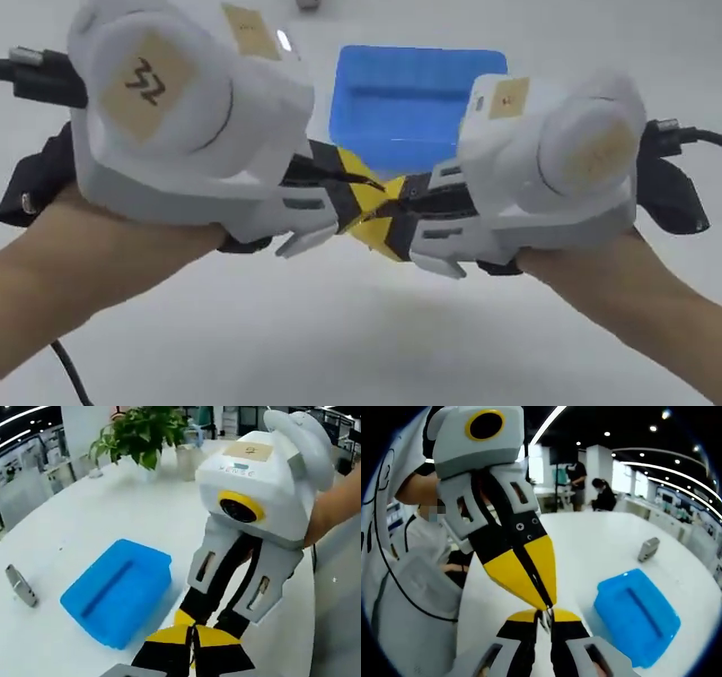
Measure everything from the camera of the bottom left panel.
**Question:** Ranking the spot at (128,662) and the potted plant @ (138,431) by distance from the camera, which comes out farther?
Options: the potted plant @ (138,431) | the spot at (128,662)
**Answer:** the potted plant @ (138,431)

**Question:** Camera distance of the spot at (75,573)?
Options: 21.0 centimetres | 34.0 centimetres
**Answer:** 34.0 centimetres

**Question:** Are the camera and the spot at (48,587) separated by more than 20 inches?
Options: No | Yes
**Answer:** No

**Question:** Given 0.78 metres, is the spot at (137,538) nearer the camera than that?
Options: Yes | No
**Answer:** Yes

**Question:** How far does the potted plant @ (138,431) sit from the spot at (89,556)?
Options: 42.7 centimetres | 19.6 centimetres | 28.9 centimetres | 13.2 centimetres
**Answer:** 42.7 centimetres

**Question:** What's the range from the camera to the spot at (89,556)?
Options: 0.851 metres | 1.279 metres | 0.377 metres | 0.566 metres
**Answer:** 0.377 metres

